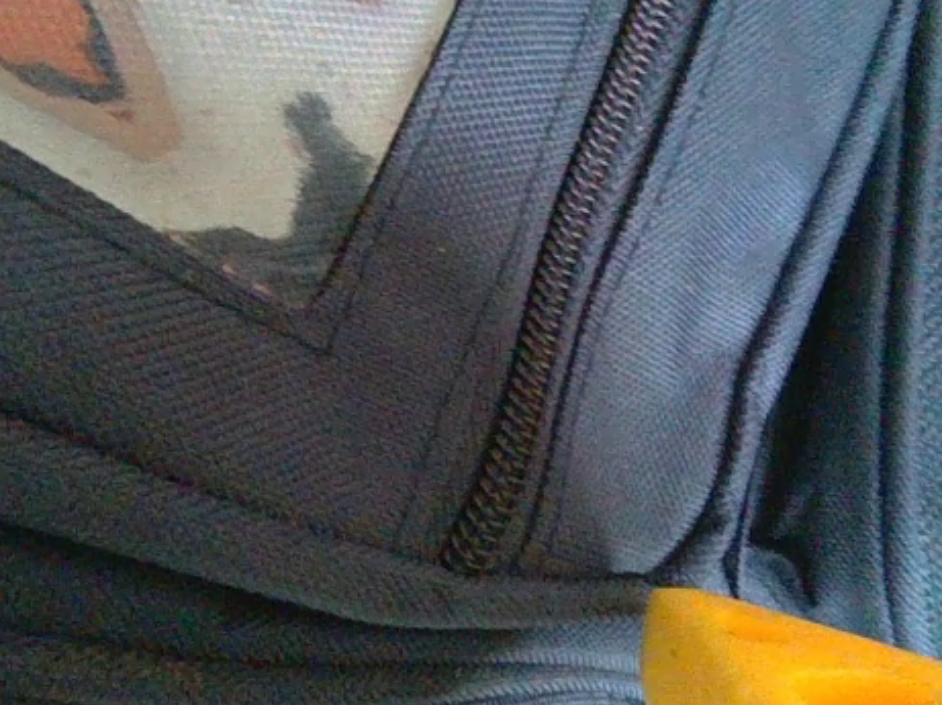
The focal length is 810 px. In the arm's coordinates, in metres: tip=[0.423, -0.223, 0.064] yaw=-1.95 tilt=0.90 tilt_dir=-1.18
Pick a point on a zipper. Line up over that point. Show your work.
Zipper: pixel (491, 507)
Spot straight below the gripper: (406, 628)
Error right in the image ≈ 0.015 m
Error up in the image ≈ 0.014 m
Image right, in the arm's axes = (cos(yaw), sin(yaw)) = (cos(-1.95), sin(-1.95)) = (-0.370, -0.929)
Image up, in the arm's axes = (-sin(yaw), cos(yaw)) = (0.929, -0.370)
Move = error right · image right + error up · image up = 0.015 · (-0.370, -0.929) + 0.014 · (0.929, -0.370) = (0.007, -0.019) m
Goal = tip + move = (0.423, -0.223) + (0.007, -0.019) = (0.430, -0.242) m
Length of the move = √(0.007² + (-0.019)²) = 0.02025 m
Lined up before moving (within 0.02 m)? 0.02025 ≥ 0.02, so no
